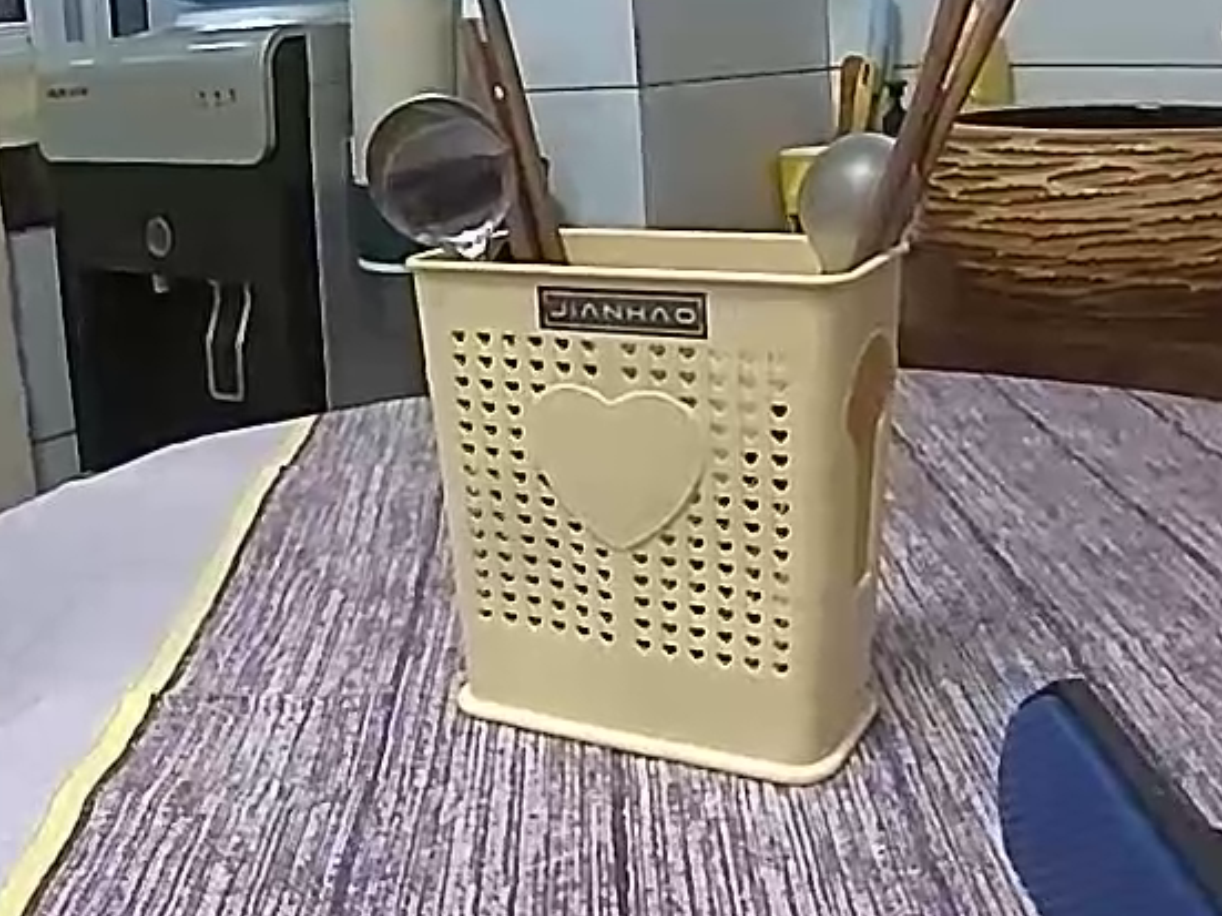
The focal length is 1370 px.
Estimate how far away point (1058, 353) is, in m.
0.892
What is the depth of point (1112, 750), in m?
0.096
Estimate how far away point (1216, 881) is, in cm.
7.8
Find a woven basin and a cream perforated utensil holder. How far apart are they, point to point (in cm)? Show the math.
Woven basin: pixel (1043, 202), depth ≈ 92.6 cm
Cream perforated utensil holder: pixel (662, 422), depth ≈ 38.0 cm
Offset across the image ≈ 38.8 cm
Depth offset = 92.6 - 38.0 = 54.6 cm
Distance = √(offset across the image² + depth offset²) = √(38.8² + 54.6²) = 67.0 cm
